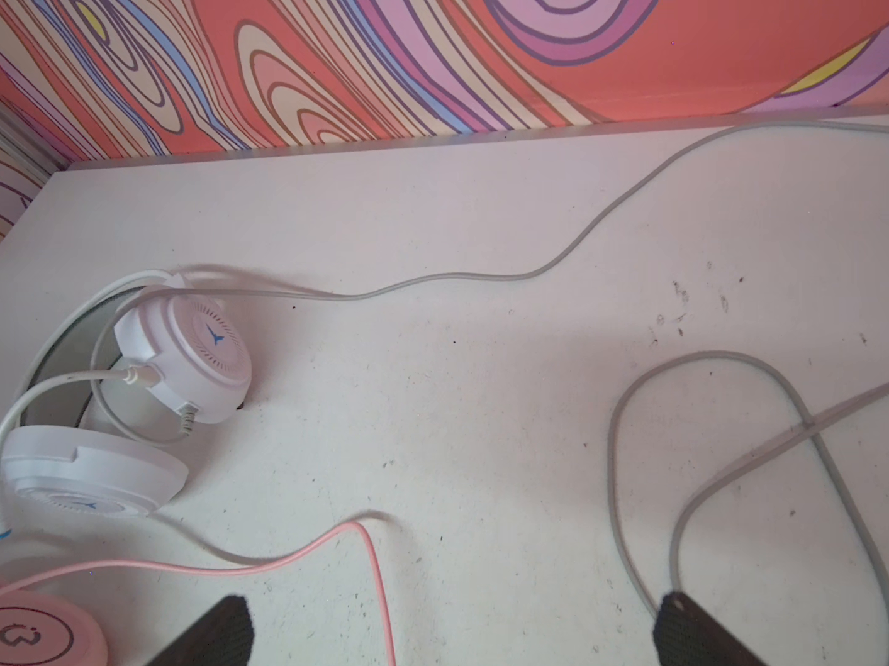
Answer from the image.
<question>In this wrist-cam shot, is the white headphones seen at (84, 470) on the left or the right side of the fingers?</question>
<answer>left</answer>
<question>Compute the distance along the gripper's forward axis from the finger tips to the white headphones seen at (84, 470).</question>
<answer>5 in</answer>
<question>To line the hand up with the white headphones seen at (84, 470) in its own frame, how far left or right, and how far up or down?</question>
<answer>left: 8 in, down: 3 in</answer>
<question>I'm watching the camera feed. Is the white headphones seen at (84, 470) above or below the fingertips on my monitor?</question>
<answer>above</answer>
